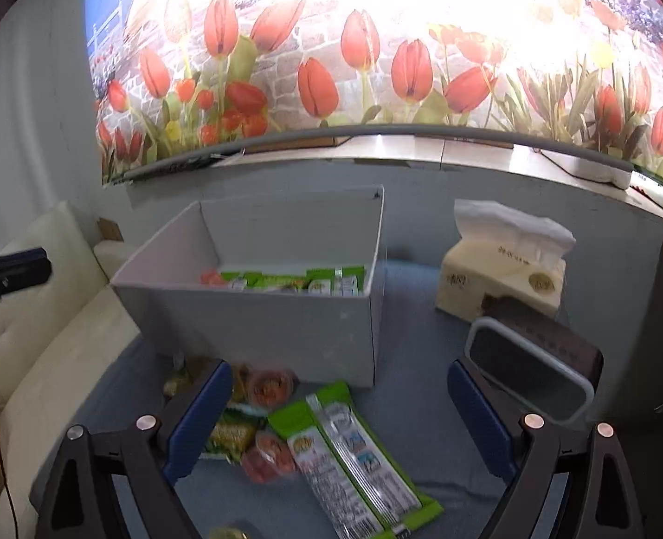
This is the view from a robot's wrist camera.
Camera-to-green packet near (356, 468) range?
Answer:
About 17.7 cm.
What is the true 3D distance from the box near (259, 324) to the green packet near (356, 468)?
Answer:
About 13.8 cm.
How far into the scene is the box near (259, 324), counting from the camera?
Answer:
About 22.4 cm.
